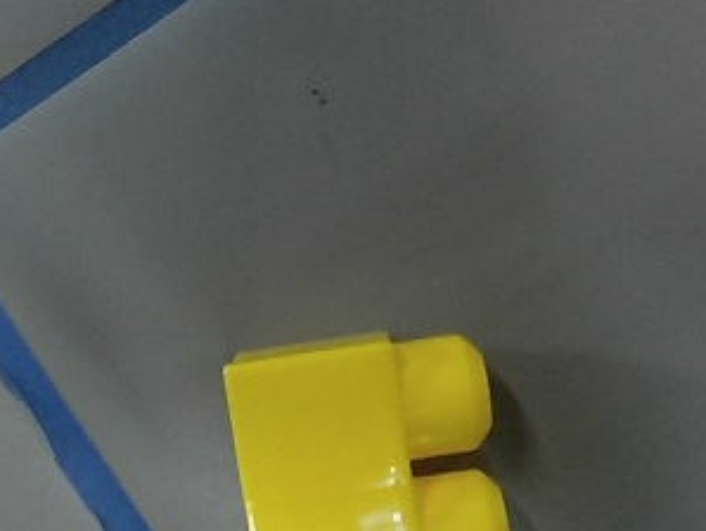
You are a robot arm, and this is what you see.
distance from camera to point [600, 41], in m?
0.241 metres
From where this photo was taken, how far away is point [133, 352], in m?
0.245 metres
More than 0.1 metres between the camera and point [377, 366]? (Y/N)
Y
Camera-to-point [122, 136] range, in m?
0.245 metres
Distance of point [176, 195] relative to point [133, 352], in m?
0.036 metres
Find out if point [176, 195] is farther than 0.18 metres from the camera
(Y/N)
Y
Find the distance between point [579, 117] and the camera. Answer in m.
0.241 metres
